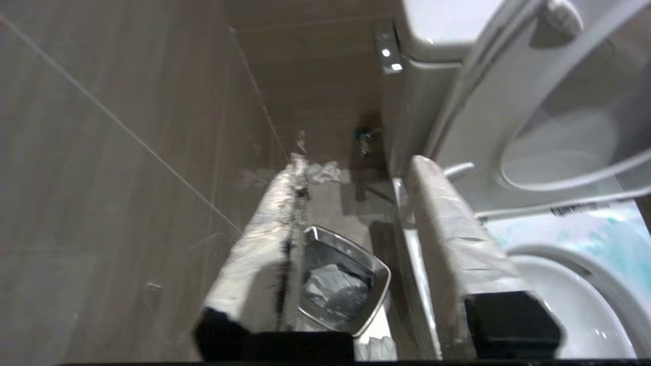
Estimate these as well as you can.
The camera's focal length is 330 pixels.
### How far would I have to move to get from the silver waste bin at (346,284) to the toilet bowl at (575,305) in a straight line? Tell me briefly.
Approximately 45 cm.

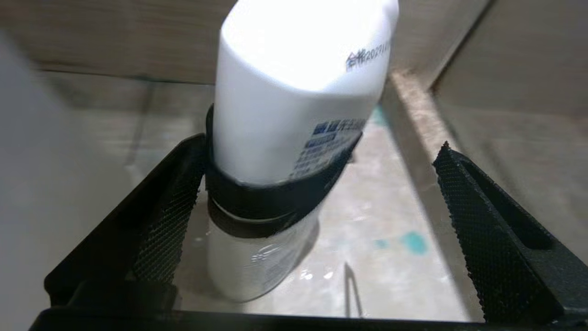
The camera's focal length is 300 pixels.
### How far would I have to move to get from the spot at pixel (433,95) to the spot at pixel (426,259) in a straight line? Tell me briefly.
Approximately 23 cm.

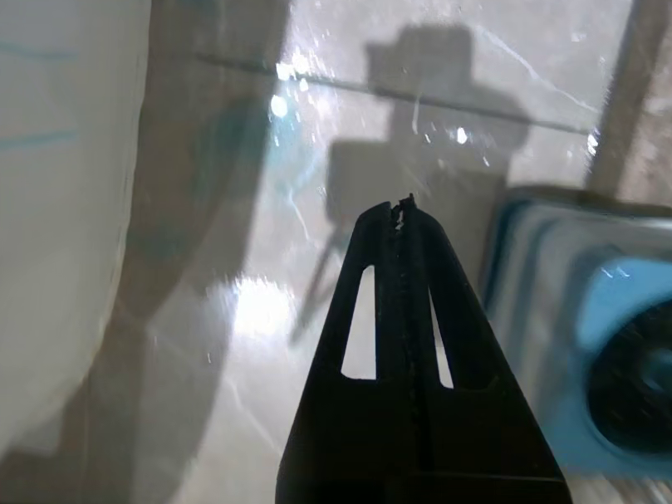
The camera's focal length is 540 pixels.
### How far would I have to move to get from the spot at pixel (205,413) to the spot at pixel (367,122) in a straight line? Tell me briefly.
Approximately 24 cm.

